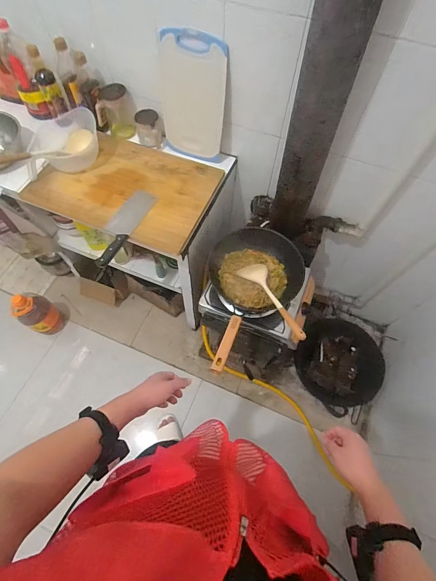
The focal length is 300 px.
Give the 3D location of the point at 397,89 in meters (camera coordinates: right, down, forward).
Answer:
(0.436, -0.489, 0.720)

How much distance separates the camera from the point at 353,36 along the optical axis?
22.69 inches

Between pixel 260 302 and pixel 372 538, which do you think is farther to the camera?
pixel 260 302

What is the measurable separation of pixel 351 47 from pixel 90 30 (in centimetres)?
79.5

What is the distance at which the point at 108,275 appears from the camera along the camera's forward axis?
65.92 inches

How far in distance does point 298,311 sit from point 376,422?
78.5 cm

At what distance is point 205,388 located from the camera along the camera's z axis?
1483 millimetres

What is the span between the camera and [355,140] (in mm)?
850

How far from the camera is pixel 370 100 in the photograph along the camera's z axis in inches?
30.05

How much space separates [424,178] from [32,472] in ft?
3.652

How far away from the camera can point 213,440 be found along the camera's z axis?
51.5 centimetres

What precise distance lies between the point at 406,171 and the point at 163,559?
995 millimetres

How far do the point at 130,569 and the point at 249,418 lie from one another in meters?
1.301

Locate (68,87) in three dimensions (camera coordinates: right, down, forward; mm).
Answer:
(-527, -719, 1046)

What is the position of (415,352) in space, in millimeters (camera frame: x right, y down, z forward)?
(900, 282, 1352)

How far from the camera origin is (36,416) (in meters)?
1.468

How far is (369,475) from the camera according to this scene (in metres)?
0.509

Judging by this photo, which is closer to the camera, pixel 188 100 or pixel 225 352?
pixel 225 352

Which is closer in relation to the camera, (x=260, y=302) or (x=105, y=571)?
(x=105, y=571)

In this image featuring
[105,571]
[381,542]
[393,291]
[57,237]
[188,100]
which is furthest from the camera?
[393,291]

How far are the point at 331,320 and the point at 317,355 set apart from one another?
18.8 centimetres

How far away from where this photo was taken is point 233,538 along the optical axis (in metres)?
0.300

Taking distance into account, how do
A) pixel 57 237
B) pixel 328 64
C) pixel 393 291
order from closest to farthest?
pixel 328 64 → pixel 57 237 → pixel 393 291
